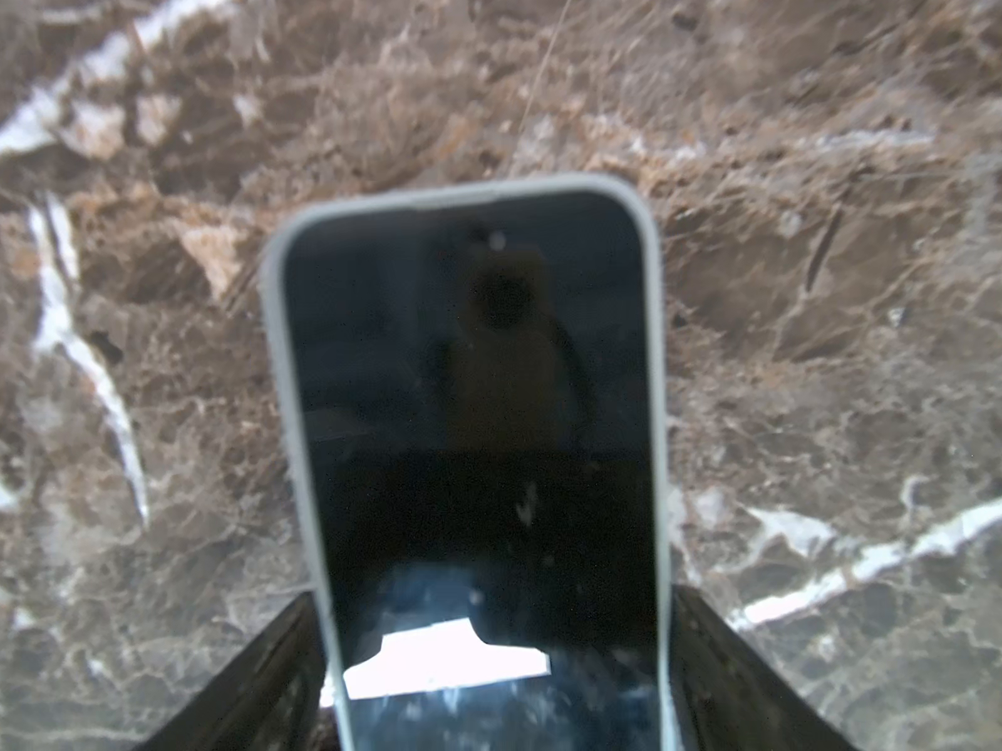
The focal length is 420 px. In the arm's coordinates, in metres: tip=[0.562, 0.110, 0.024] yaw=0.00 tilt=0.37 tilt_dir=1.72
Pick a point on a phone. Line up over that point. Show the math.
Phone: at (465, 308)
Going straight down, the gripper lands at: (491, 612)
Error right in the picture: about -0.005 m
Error up in the picture: about 0.062 m
Picture right, in the arm's axes = (cos(yaw), sin(yaw)) = (cos(0.00), sin(0.00)) = (1.000, 0.000)
Picture up, in the arm's axes = (-sin(yaw), cos(yaw)) = (0.000, 1.000)
Move = error right * picture right + error up * picture up = -0.005 * (1.000, 0.000) + 0.062 * (0.000, 1.000) = (-0.005, 0.062) m
Goal = tip + move = (0.562, 0.110) + (-0.005, 0.062) = (0.557, 0.172) m
Length of the move = sqrt((-0.005)^2 + 0.062^2) = 0.062 m
Lined up already (within 0.02 m)? 0.062 >= 0.02, so no
